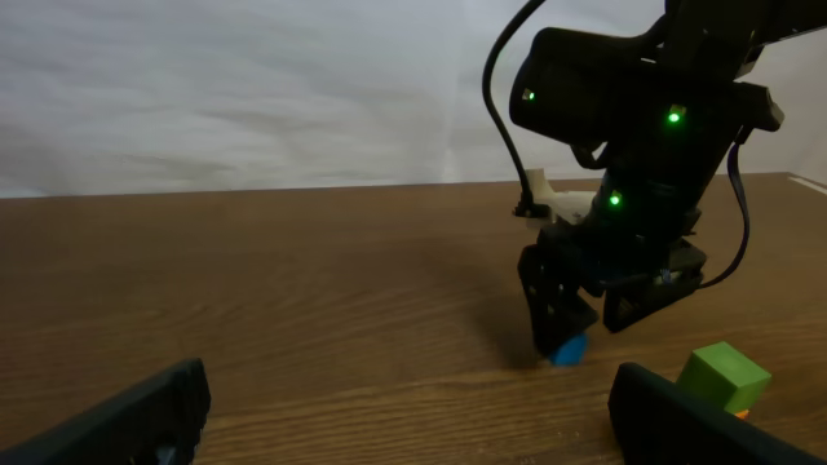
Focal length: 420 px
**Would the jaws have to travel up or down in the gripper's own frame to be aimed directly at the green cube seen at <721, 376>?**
Down

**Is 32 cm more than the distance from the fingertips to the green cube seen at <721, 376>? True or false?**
True

